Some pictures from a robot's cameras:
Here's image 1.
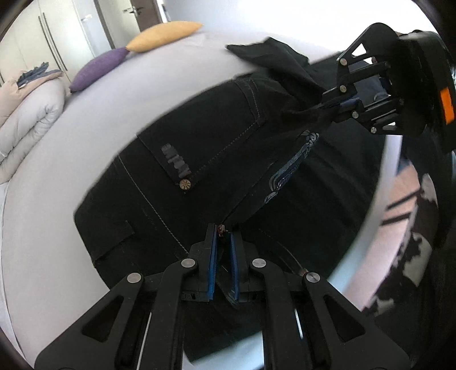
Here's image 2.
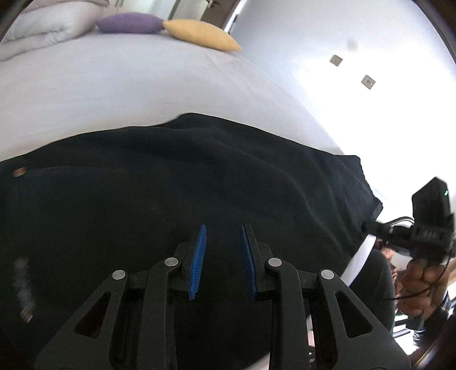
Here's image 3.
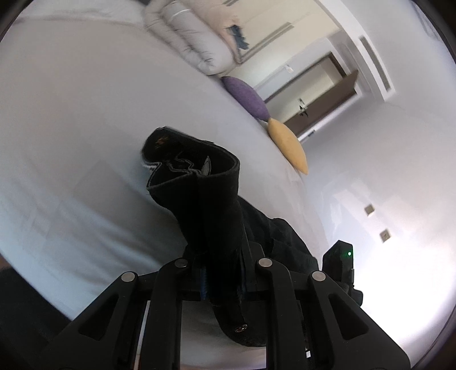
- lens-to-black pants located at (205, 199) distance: 65 mm.
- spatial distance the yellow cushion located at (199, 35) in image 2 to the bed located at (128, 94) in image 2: 619 mm.
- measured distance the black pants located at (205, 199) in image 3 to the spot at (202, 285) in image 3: 38 mm.
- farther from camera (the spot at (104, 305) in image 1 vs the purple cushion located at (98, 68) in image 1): The purple cushion located at (98, 68) in image 1.
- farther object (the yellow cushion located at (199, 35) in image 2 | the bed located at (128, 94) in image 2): The yellow cushion.
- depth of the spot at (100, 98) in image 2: 211 mm.
